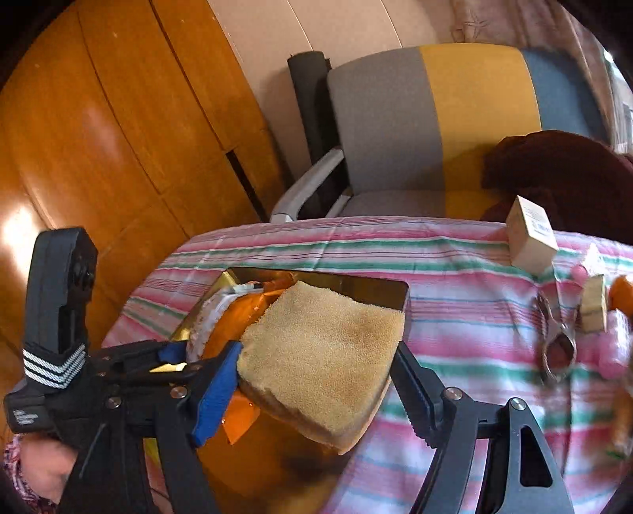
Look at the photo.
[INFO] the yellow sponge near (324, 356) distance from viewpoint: 0.099 m
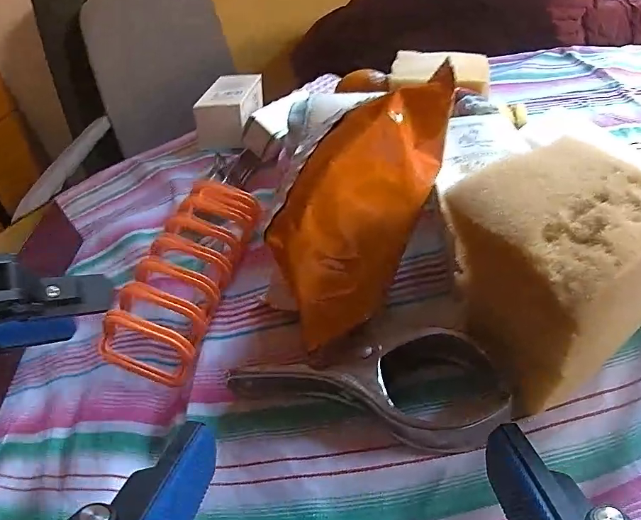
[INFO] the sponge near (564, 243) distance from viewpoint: 0.101 m
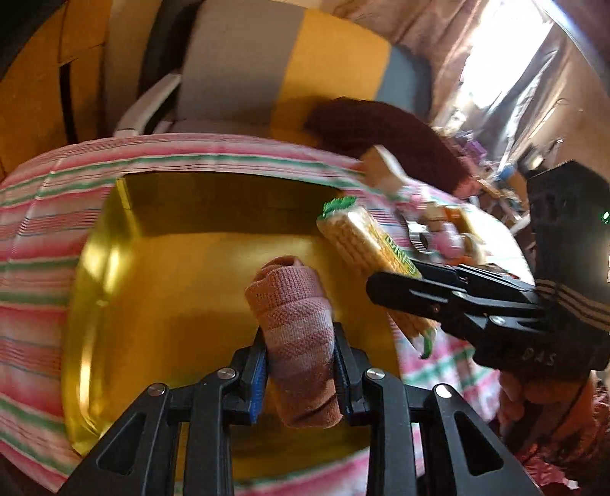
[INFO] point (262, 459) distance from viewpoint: 0.150 m
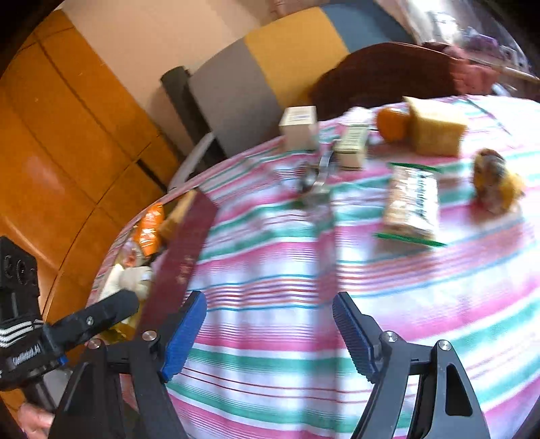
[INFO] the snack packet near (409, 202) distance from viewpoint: 0.148 m
